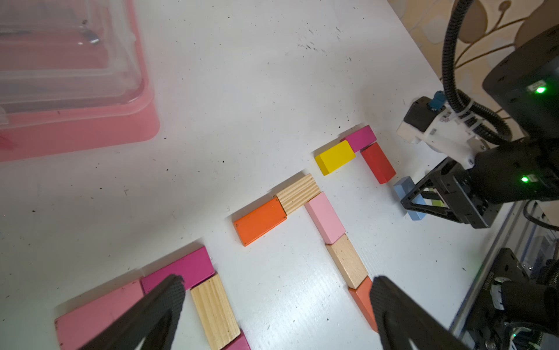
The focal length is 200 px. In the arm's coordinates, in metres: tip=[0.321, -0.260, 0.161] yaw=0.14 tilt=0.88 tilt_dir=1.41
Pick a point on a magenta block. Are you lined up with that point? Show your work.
Magenta block: at (361, 137)
Where the gripper would land, going straight down: (236, 267)
Error right in the picture ≈ 0.185 m
Error up in the picture ≈ 0.180 m
Picture right, in the arm's axes = (cos(yaw), sin(yaw)) = (cos(0.14), sin(0.14)) = (0.990, 0.140)
Picture up, in the arm's axes = (-sin(yaw), cos(yaw)) = (-0.140, 0.990)
Move = error right · picture right + error up · picture up = 0.185 · (0.990, 0.140) + 0.180 · (-0.140, 0.990) = (0.158, 0.204) m
Goal = tip + move = (0.321, -0.260) + (0.158, 0.204) = (0.479, -0.056) m
Length of the move = √(0.158² + 0.204²) = 0.258 m
Lined up (within 0.02 m)? 0.258 ≥ 0.02, so no
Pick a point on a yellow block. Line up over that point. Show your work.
Yellow block: at (334, 157)
Where the gripper would land, going straight down: (236, 267)
Error right in the picture ≈ 0.131 m
Error up in the picture ≈ 0.139 m
Picture right, in the arm's axes = (cos(yaw), sin(yaw)) = (cos(0.14), sin(0.14)) = (0.990, 0.140)
Picture up, in the arm's axes = (-sin(yaw), cos(yaw)) = (-0.140, 0.990)
Move = error right · picture right + error up · picture up = 0.131 · (0.990, 0.140) + 0.139 · (-0.140, 0.990) = (0.110, 0.156) m
Goal = tip + move = (0.321, -0.260) + (0.110, 0.156) = (0.431, -0.104) m
Length of the move = √(0.110² + 0.156²) = 0.191 m
Lined up to begin with (within 0.02 m)? 0.191 ≥ 0.02, so no
